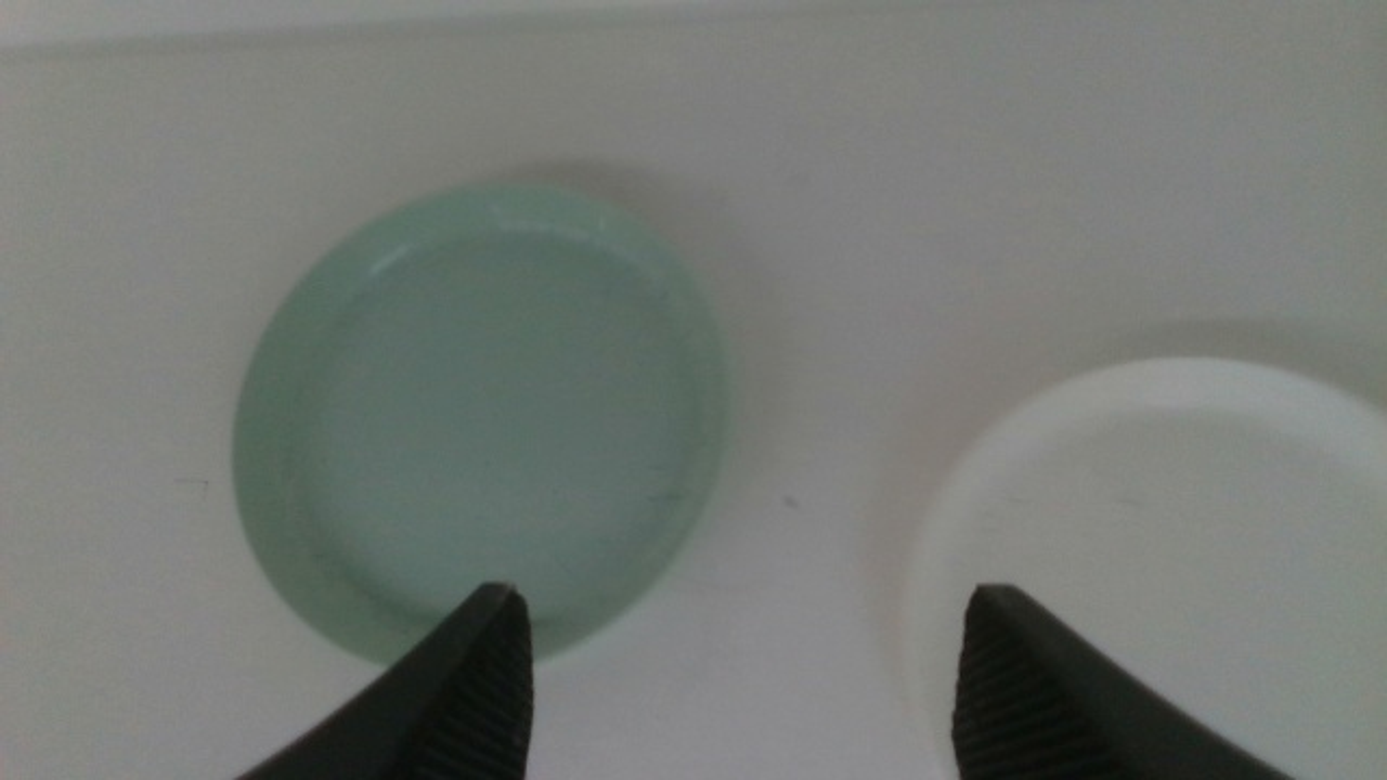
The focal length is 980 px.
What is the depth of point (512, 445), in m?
0.369
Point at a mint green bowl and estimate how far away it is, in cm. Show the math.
Pixel: (484, 410)
Edge pixels: (234, 435), (724, 408)
Size in pixels = sqrt((724 - 234)**2 + (435 - 408)**2) = 491 px
Actual size ~ 18.8 cm
Distance = focal length * actual size / size in pixels = 980 * 18.8 / 491 = 37.5 cm
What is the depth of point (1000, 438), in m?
0.337
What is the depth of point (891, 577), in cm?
33.0
